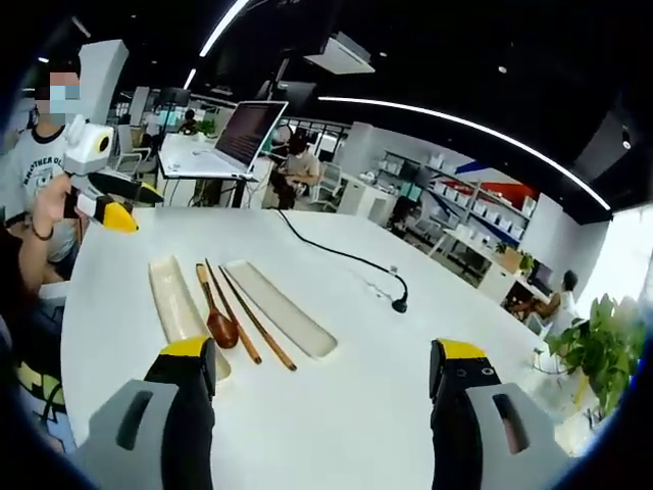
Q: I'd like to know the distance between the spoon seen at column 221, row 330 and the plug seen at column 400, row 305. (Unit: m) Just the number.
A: 0.354
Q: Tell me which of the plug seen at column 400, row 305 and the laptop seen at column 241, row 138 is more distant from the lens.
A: laptop
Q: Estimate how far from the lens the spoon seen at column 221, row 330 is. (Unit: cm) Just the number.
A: 22.4
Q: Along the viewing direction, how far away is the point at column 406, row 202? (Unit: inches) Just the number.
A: 145.8
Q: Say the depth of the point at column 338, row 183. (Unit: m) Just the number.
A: 3.311
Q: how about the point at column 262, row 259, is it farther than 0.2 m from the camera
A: Yes.
